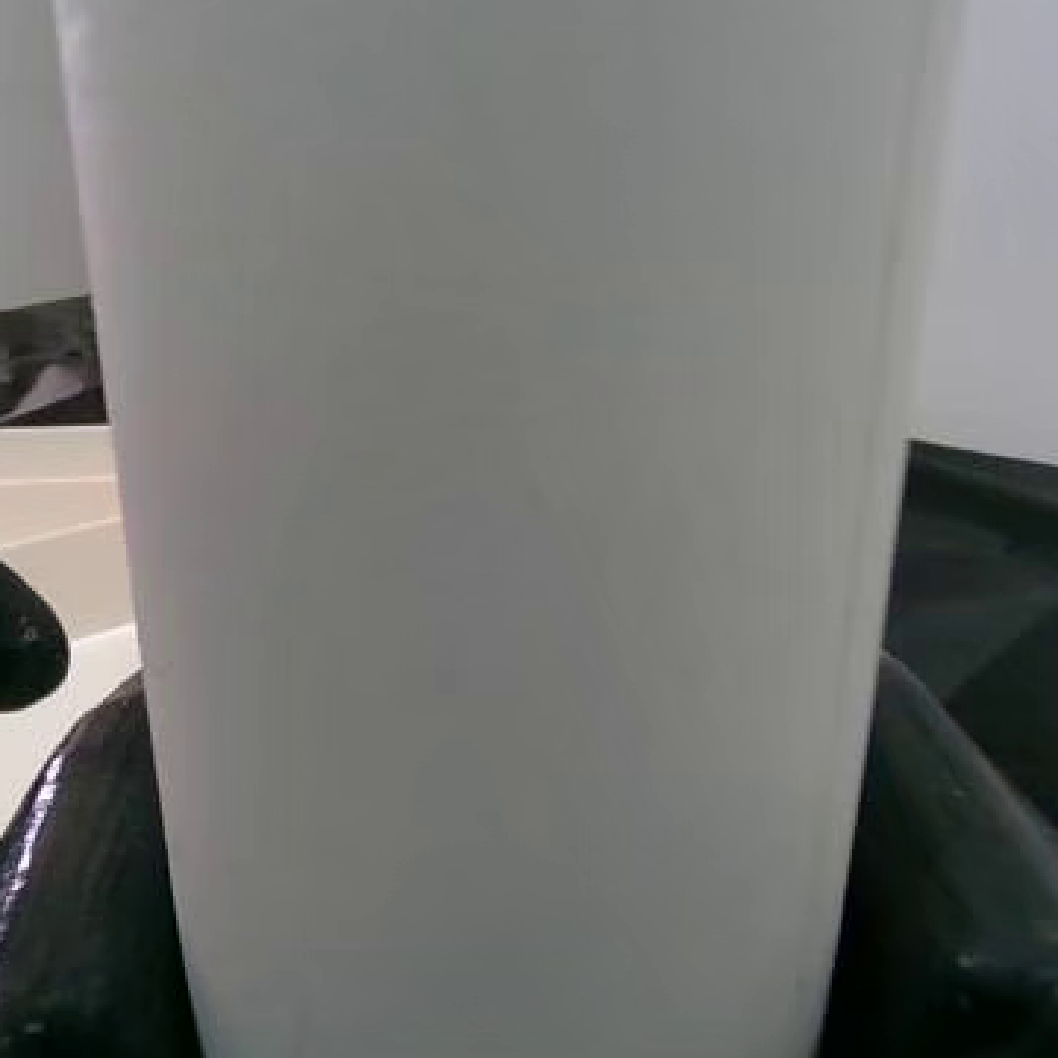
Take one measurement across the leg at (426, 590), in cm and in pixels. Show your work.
Real size ~ 3.7 cm
Opposite edges: (133, 590), (886, 590)
Apparent size = 886 - 133 = 753 px
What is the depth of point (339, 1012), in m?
0.057
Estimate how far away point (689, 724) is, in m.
0.054
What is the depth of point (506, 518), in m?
0.052
